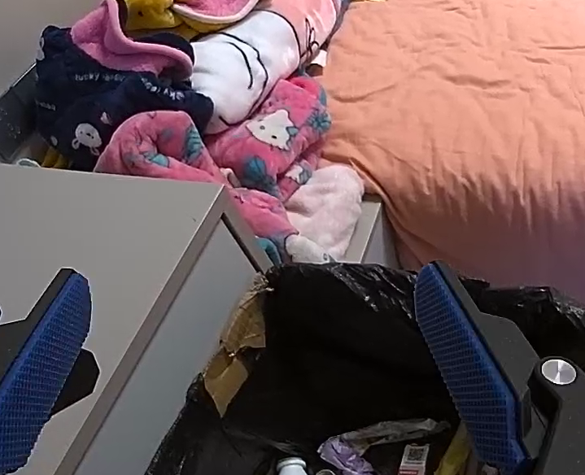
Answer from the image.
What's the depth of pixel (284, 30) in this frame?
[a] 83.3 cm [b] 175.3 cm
a
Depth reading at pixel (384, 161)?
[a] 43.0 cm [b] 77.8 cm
b
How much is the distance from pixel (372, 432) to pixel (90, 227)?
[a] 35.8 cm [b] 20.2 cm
a
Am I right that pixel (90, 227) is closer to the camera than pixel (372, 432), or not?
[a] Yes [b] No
a
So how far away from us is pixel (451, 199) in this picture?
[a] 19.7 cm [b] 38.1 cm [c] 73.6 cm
c
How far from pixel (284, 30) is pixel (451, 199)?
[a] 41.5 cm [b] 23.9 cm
a
